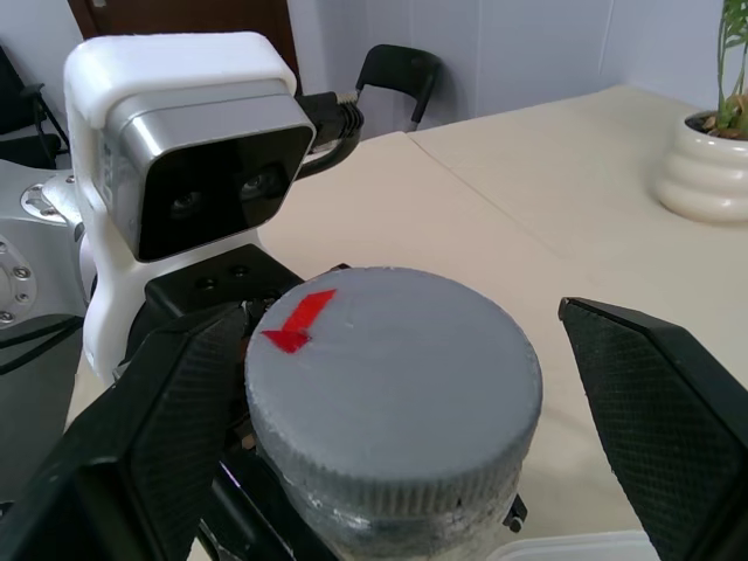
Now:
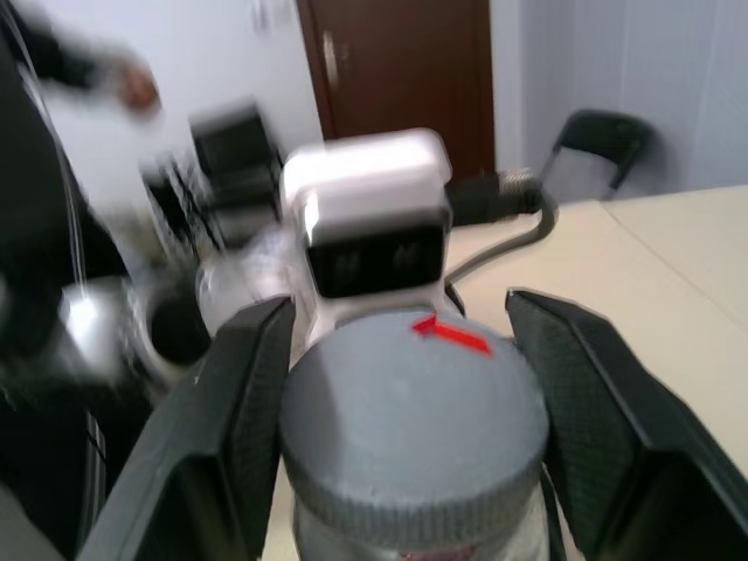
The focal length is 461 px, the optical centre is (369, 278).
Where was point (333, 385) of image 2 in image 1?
moved
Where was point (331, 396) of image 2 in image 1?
moved
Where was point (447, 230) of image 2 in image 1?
moved
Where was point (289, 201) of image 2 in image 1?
moved
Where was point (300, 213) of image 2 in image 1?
moved
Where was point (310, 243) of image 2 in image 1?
moved
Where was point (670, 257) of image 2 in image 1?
[469, 178]
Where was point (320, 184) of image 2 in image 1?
moved
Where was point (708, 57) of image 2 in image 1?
out of view
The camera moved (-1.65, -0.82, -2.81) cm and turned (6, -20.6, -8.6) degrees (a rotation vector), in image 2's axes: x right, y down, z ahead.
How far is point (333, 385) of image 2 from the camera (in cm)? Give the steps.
Same point in image 1: it moved, so can't triangulate
Estimated depth ≈ 8.1 cm
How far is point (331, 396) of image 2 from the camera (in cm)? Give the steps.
Same point in image 1: it moved, so can't triangulate
Estimated depth ≈ 7.9 cm
